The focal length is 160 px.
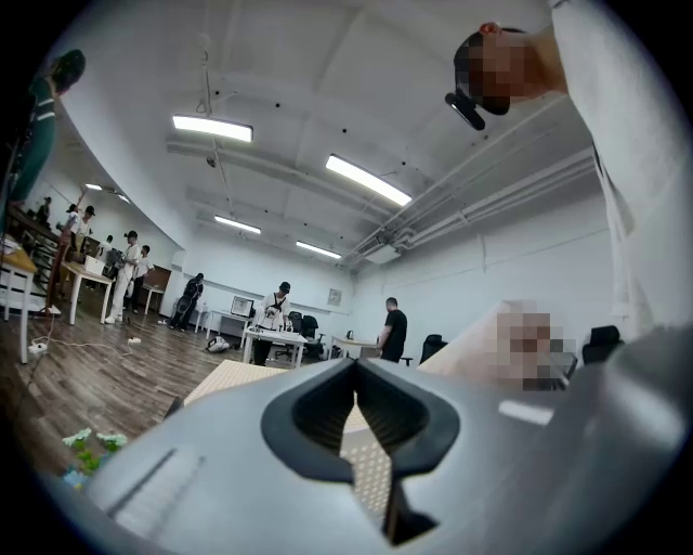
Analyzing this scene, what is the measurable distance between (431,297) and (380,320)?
1.53m

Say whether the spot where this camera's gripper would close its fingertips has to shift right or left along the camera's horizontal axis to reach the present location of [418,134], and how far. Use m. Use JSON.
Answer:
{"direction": "right", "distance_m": 0.966}

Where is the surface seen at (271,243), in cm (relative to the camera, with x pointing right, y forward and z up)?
(-240.1, 467.8, 102.5)

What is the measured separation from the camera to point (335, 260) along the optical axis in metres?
5.33

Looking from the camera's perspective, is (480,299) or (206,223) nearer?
(480,299)

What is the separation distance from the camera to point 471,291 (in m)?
2.13

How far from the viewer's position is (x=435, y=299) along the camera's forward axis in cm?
270.1

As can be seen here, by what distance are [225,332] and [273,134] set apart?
4.96 metres

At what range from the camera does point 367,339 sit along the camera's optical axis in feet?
13.59

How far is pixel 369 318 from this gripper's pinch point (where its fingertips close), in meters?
4.43

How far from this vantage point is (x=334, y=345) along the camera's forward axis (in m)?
4.34

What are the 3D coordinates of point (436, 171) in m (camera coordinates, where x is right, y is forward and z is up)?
(1.452, 2.256, 1.748)

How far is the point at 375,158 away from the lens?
2290mm

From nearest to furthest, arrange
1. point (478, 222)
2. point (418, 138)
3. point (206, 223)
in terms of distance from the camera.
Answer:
point (418, 138)
point (478, 222)
point (206, 223)

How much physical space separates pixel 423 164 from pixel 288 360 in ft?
15.20

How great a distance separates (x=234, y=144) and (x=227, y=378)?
350.0cm

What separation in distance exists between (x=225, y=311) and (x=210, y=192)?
3189 millimetres

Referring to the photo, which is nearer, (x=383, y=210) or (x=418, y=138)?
(x=418, y=138)

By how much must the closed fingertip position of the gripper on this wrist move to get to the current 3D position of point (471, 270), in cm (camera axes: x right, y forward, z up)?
(190.0, 210.3, 15.1)

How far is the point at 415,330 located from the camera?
114.24 inches

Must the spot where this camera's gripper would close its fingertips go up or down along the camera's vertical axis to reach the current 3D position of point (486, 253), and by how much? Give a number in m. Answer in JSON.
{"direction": "up", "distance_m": 0.410}

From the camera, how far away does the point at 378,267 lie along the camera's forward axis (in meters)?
4.69

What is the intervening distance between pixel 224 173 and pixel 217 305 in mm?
3481

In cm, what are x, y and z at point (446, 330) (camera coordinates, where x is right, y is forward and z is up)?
(155.8, 233.3, -85.8)

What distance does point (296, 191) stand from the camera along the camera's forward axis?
3.09 meters

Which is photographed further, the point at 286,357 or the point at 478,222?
the point at 286,357

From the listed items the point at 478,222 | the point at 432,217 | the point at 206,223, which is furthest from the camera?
the point at 206,223
